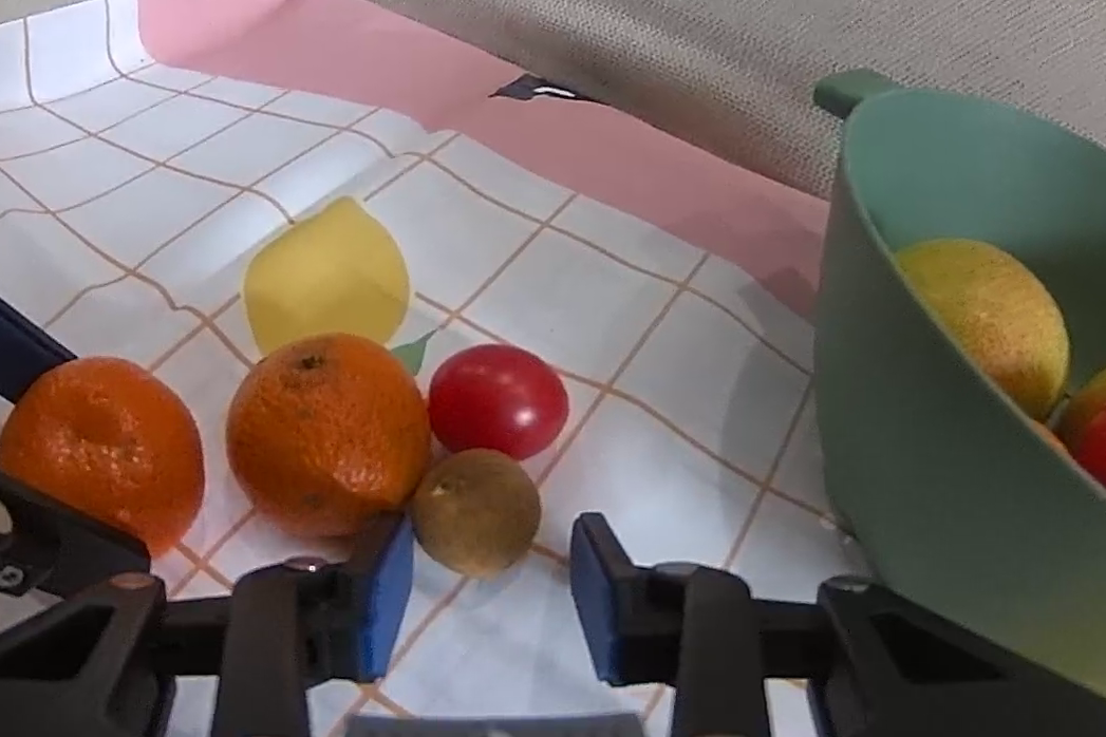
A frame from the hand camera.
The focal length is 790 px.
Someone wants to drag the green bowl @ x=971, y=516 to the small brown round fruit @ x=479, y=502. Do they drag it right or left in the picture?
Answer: left
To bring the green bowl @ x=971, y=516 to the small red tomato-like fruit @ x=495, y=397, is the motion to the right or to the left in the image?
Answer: left
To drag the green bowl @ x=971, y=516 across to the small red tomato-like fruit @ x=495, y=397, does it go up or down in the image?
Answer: up
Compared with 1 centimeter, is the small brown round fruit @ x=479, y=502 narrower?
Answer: no
